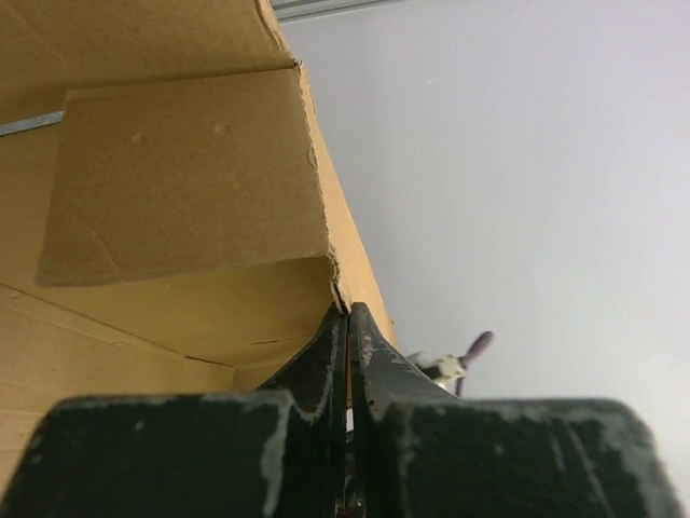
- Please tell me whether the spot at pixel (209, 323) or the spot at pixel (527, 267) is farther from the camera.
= spot at pixel (527, 267)
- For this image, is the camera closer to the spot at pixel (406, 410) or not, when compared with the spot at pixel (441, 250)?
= yep
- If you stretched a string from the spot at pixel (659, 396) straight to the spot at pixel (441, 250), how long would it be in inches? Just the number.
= 17.7
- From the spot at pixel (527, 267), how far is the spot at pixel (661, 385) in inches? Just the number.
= 12.0
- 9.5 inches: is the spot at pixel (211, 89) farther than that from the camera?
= nope
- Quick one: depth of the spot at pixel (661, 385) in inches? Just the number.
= 28.1
